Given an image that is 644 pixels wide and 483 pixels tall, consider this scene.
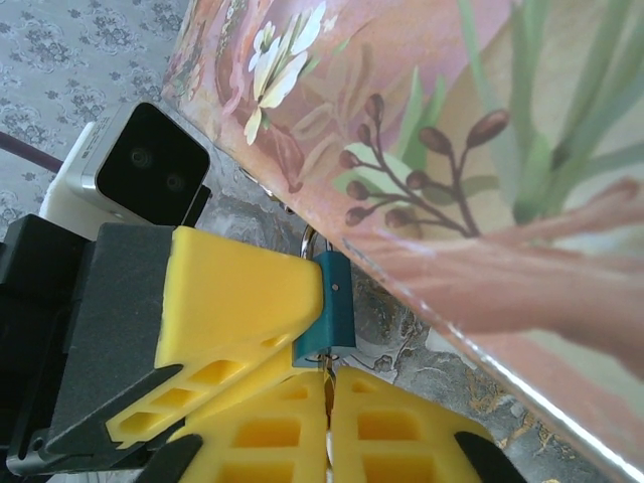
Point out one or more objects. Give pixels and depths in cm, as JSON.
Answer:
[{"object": "key", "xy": [325, 364], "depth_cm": 9.2}]

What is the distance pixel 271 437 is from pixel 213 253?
0.132ft

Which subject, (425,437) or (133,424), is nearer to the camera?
(425,437)

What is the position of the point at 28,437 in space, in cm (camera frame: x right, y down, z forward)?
(-7.0, 4.6, 9.2)

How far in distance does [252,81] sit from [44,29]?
23.10 inches

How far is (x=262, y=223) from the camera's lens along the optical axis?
0.835ft

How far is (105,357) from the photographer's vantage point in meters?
0.083

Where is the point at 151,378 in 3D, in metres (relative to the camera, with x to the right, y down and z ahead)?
(-0.035, 0.028, 0.079)

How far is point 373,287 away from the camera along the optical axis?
0.530ft

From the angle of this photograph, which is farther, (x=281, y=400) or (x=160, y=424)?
(x=160, y=424)

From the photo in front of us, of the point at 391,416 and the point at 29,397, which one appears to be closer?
the point at 391,416

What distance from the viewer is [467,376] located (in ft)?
0.404

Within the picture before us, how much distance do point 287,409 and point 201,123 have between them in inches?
3.51

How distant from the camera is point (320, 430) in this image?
0.066 metres

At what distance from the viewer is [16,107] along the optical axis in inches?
19.78

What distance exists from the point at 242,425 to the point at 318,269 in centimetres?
3.9

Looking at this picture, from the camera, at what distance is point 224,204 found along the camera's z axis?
0.312 meters

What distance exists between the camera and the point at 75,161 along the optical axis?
0.142m
